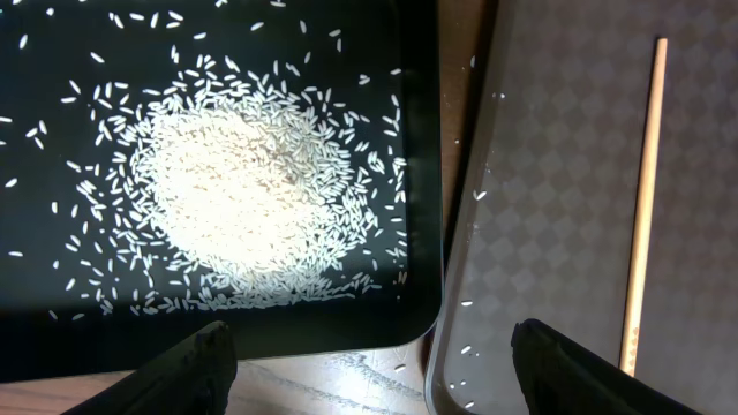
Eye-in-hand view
the surface at [180, 182] camera distance (centimeters): 20
depth at the surface at [679, 97] (centimeters): 21
the surface at [589, 48] depth estimate (centimeters): 20
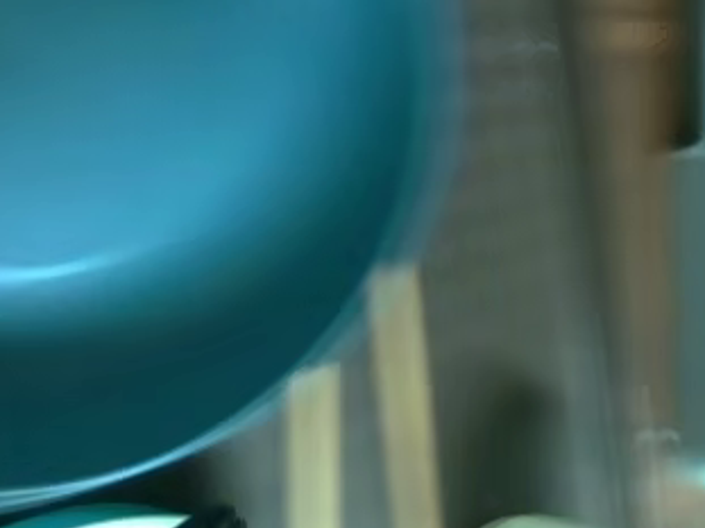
the surface at [143, 467] camera distance (centimeters): 17
depth at the surface at [69, 130] (centimeters): 21
the surface at [635, 73] depth estimate (centimeters): 32
